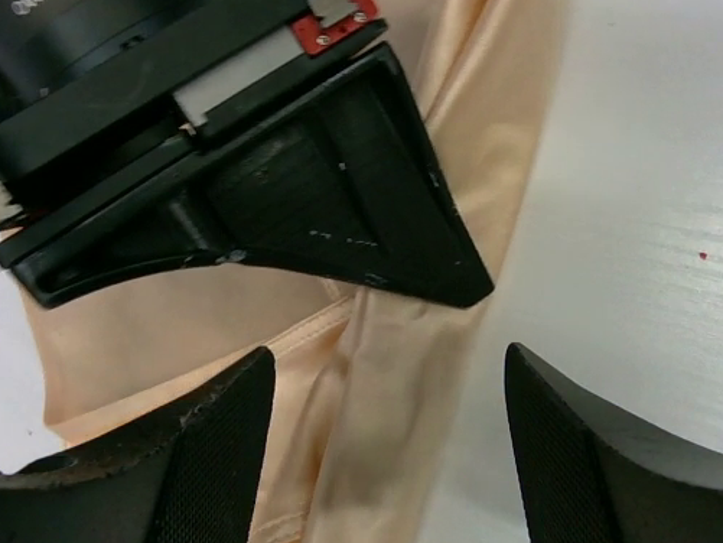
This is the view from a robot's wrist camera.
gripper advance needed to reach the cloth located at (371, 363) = 0.5in.
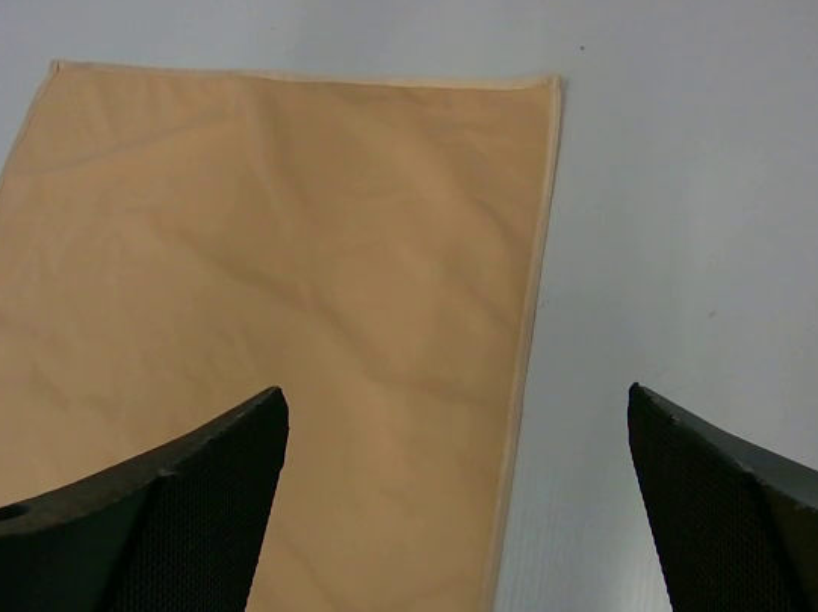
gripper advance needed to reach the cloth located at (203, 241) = 10.2in.
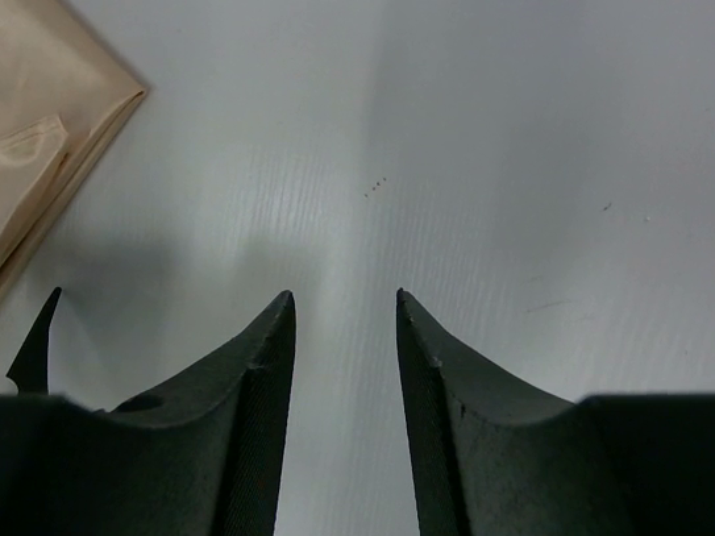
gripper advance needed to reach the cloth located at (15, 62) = 7.6in.
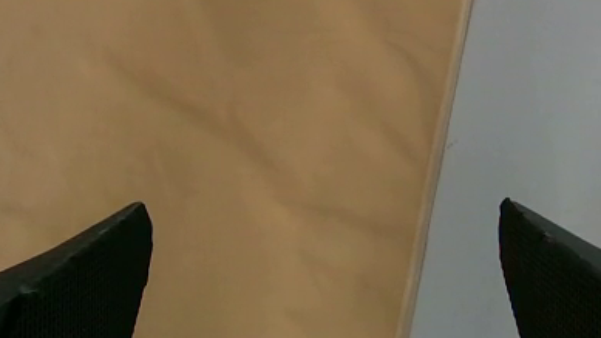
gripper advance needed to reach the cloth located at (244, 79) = 9.9in.
